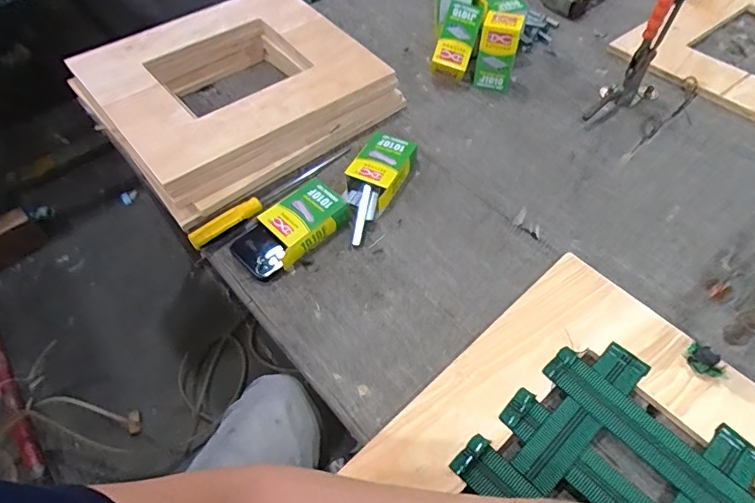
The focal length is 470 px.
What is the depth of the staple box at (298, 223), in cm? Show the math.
Opposite edges: (281, 259), (349, 206)
Actual size: about 12.5 cm
Apparent size = sqrt((349 - 281)^2 + (259 - 206)^2) = 86 px
Depth = focal length * actual size / apparent size = 470 * 12.5 / 86 = 68.3 cm
